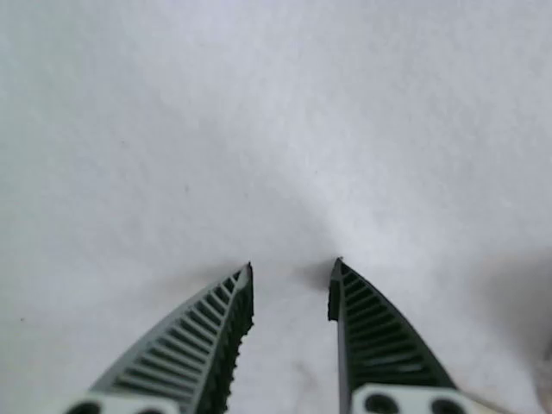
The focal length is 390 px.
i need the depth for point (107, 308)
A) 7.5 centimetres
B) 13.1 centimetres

B

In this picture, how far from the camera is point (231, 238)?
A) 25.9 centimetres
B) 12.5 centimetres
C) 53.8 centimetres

B

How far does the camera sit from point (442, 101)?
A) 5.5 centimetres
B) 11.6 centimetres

B

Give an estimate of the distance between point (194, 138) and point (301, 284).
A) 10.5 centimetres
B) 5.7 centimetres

B

